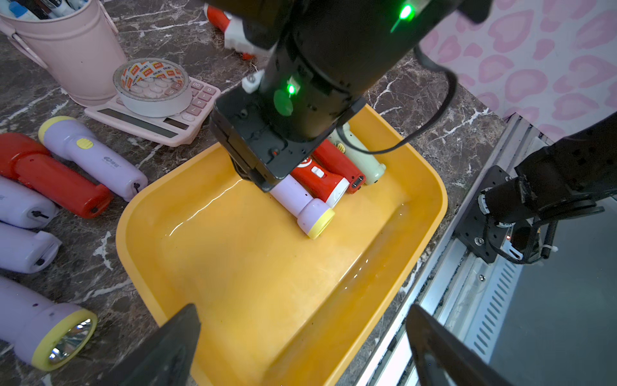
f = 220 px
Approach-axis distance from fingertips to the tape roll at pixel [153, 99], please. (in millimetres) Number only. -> 240
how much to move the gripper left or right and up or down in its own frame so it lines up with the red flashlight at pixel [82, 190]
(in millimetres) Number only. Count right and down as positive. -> -249, 21
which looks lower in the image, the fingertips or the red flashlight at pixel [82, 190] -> the fingertips
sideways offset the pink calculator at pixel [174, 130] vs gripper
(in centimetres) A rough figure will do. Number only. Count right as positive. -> -17
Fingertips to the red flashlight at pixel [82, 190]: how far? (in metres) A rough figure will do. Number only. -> 0.29
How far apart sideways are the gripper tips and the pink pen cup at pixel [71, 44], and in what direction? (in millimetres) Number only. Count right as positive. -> -262
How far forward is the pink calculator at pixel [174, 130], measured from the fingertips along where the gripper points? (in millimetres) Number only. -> 236
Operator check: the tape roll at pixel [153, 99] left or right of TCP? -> left
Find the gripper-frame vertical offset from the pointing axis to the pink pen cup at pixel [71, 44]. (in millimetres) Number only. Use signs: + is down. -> -117
